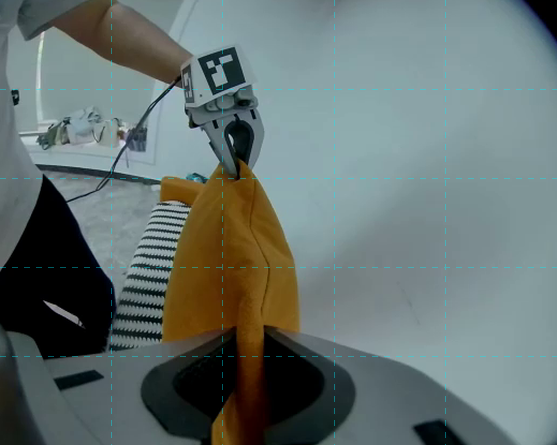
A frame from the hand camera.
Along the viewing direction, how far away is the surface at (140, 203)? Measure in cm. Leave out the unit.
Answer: 130.9
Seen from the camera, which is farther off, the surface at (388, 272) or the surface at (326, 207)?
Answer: surface at (326, 207)
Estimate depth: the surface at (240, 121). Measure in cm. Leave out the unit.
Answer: 23.6
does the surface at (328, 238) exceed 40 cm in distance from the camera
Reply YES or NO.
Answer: YES
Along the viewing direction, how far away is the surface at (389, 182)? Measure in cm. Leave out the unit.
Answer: 38.9
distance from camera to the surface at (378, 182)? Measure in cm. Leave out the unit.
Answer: 42.0
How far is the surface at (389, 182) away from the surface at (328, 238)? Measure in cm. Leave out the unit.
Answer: 24.9
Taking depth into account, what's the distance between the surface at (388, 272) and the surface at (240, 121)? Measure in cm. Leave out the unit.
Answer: 42.7
